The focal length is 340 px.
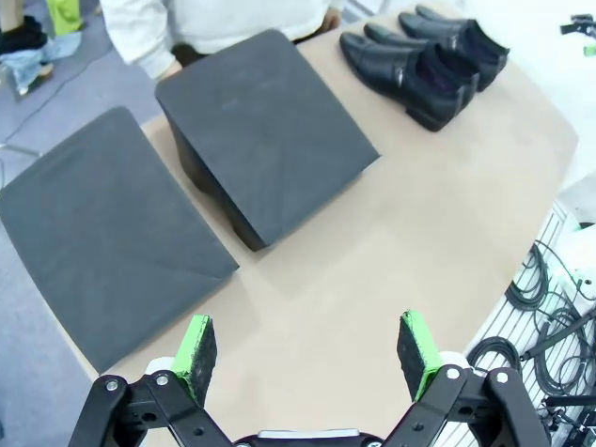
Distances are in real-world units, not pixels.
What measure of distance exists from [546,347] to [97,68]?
7.710 feet

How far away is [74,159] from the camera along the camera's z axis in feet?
1.10

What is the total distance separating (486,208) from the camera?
0.55m

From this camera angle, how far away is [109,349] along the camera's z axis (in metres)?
0.32

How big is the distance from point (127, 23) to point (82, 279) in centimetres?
42.3

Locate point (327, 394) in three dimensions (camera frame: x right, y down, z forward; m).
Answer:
(0.039, 0.223, 0.402)

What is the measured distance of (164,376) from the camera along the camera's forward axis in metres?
0.09

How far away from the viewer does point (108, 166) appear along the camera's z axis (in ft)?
1.15

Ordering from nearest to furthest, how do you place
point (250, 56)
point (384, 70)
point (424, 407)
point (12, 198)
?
point (424, 407) < point (12, 198) < point (250, 56) < point (384, 70)

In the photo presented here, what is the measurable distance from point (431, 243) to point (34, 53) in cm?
211.3

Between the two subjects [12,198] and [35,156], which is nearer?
[12,198]

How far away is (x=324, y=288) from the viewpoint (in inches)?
17.83

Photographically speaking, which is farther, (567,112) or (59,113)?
(59,113)

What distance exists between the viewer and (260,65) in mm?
433

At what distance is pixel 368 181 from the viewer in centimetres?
52.4

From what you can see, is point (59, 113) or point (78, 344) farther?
point (59, 113)

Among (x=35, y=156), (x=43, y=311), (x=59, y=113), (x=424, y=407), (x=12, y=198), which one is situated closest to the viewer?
(x=424, y=407)

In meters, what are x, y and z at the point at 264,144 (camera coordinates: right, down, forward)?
(-0.042, -0.100, 0.418)

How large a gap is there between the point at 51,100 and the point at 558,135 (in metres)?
2.29

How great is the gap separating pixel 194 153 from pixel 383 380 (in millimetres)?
386

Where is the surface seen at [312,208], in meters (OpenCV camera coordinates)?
(0.018, -0.018, 0.427)

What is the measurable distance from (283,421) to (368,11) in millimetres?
2679

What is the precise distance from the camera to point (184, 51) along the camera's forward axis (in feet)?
1.91
